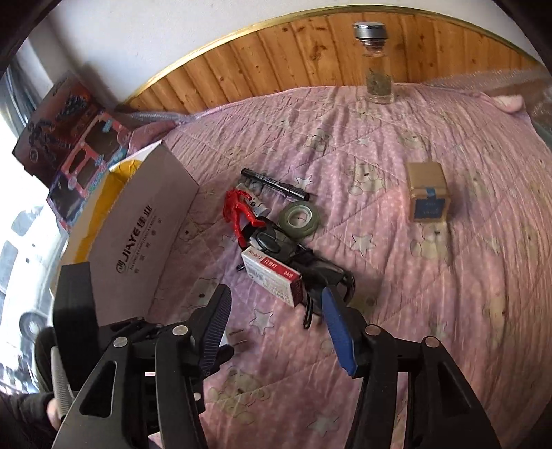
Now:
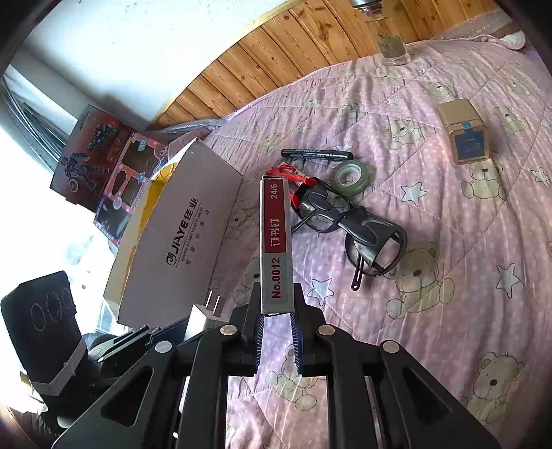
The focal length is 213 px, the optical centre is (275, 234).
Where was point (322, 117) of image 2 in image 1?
[290, 142]
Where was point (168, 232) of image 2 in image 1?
[120, 239]
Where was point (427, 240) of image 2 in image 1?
[367, 291]
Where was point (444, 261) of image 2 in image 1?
[380, 311]
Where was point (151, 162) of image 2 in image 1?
[112, 146]
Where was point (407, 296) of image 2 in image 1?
hidden
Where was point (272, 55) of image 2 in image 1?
[258, 63]
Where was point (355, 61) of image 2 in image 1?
[338, 89]
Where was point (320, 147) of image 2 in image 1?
[281, 175]
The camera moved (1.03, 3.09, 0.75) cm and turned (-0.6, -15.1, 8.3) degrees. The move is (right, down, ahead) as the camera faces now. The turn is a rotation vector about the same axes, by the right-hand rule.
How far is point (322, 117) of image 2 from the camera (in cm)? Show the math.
Same point in image 1: (290, 142)
Lens distortion: too large to triangulate
Estimated depth ≈ 33.0 cm
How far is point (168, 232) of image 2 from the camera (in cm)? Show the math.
Same point in image 1: (120, 239)
Lens distortion: too large to triangulate
Estimated depth ≈ 26.3 cm
